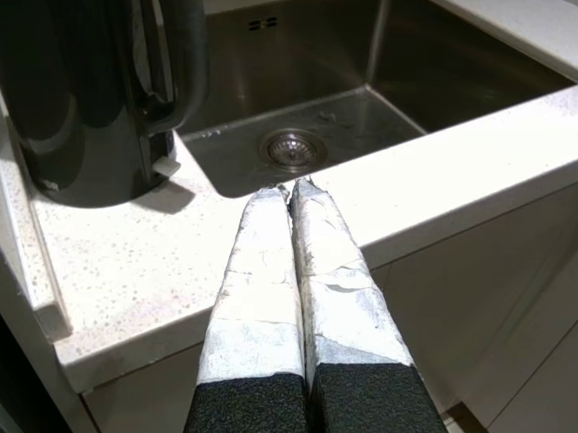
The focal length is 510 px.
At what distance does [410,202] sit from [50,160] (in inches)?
12.47

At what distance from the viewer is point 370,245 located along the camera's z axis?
0.44m

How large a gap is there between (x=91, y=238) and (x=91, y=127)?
0.09 m

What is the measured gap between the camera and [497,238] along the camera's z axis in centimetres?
62.2

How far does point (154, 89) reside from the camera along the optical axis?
39.1 cm

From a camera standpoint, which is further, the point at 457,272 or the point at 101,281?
the point at 457,272

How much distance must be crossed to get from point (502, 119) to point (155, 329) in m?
0.44

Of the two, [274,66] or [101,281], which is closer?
[101,281]

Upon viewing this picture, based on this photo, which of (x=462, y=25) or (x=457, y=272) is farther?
(x=462, y=25)

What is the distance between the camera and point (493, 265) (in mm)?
674

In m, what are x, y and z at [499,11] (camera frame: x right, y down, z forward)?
(0.313, -0.307, 0.800)

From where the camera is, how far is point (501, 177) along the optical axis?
1.690 feet

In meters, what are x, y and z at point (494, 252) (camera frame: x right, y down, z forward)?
(0.249, 0.044, 0.644)

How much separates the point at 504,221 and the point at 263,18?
1.596ft

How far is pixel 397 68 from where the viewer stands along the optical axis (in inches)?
37.67

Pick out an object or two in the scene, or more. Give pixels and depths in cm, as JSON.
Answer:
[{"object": "kettle", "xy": [84, 75], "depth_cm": 36.1}, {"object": "counter", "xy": [132, 255], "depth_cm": 40.6}]

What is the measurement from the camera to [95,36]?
0.34m

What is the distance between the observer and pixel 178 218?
44.1 centimetres
